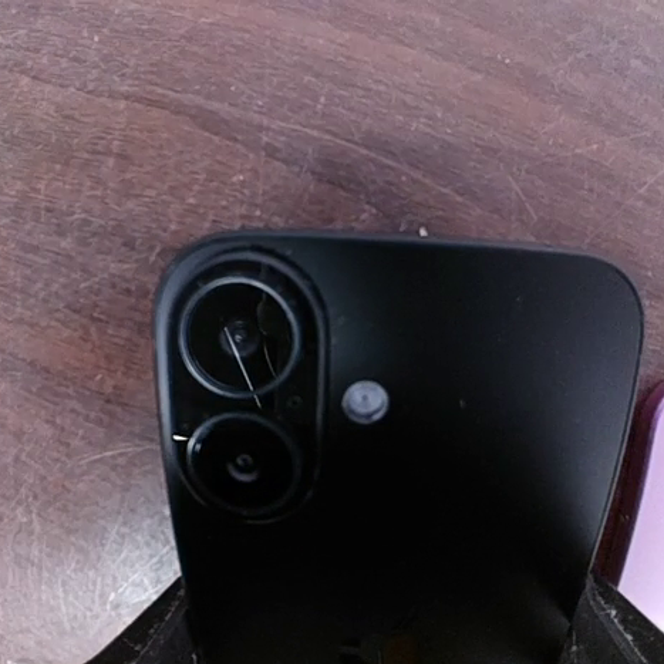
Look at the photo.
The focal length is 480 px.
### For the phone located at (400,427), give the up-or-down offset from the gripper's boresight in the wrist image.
Moving 5 centimeters up aligns it.

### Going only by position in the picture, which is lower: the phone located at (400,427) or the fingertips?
The fingertips are lower in the picture.

